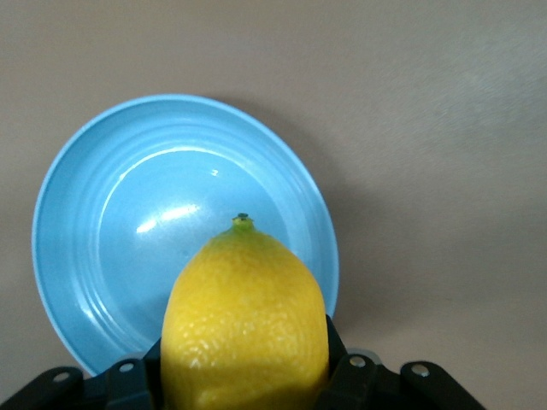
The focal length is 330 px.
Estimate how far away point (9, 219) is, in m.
0.251
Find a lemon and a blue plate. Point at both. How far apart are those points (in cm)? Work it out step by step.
Lemon: pixel (245, 341), depth ≈ 9.6 cm
Blue plate: pixel (155, 177), depth ≈ 21.7 cm
Gap in the image plane ≈ 9.2 cm
Depth gap = 21.7 − 9.6 = 12.1 cm
Straight-line distance = √(gap in the image plane² + depth gap²) = √(9.2² + 12.1²) = 15.2 cm
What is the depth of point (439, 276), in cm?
19.3
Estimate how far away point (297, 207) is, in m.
0.197
